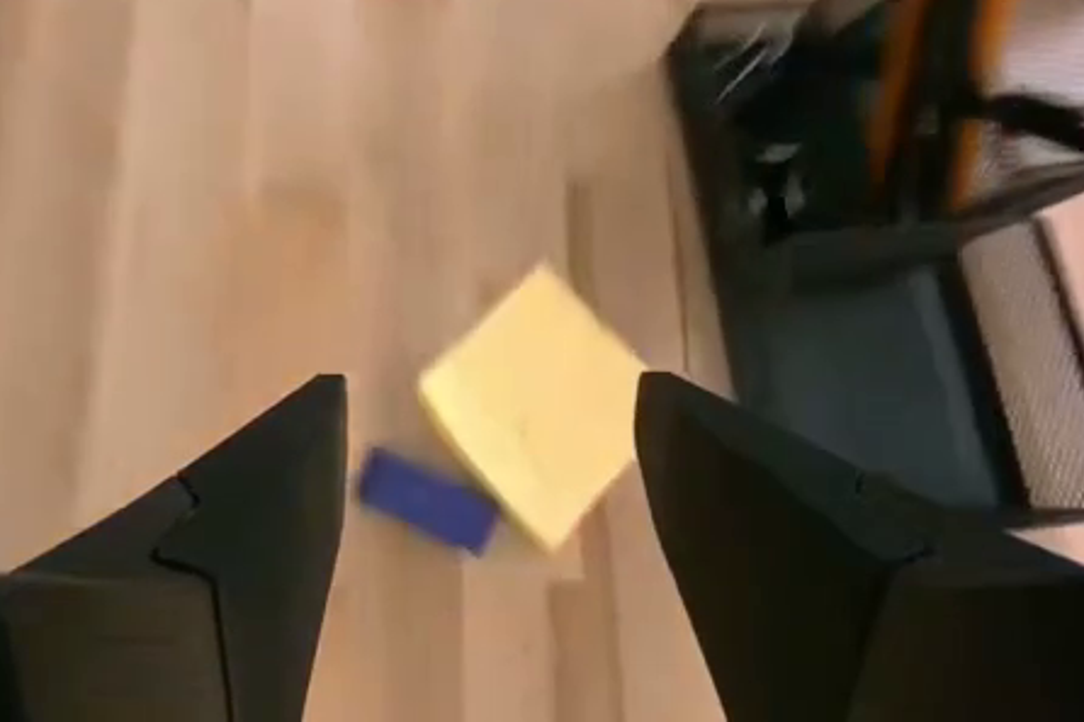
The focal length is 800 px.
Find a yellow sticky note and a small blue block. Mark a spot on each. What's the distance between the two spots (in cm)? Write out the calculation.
Yellow sticky note: pixel (531, 382), depth ~ 29.6 cm
Small blue block: pixel (402, 489), depth ~ 27.7 cm
Offset across the image ~ 5.9 cm
Depth offset = 29.6 - 27.7 = 1.9 cm
Total distance = sqrt(offset across the image**2 + depth offset**2) = sqrt(5.9**2 + 1.9**2) = 6.2 cm
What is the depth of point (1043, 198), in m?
0.252
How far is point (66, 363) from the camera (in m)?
0.287
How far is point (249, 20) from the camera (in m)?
0.329
